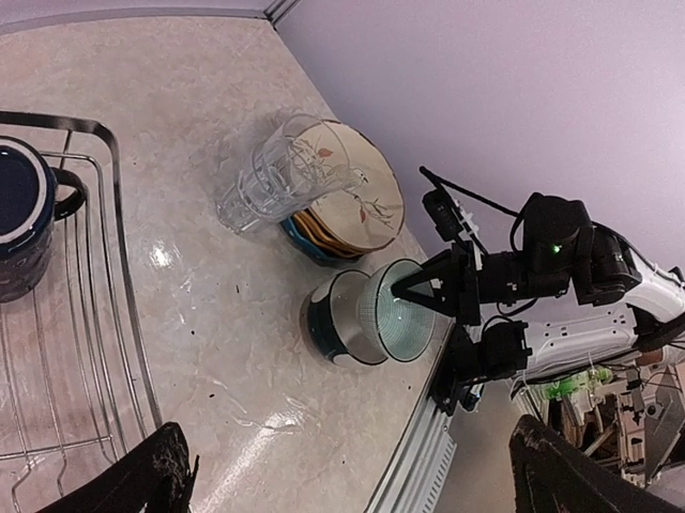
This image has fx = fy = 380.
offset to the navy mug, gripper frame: 178 mm left; 40 mm up; 97 mm forward.
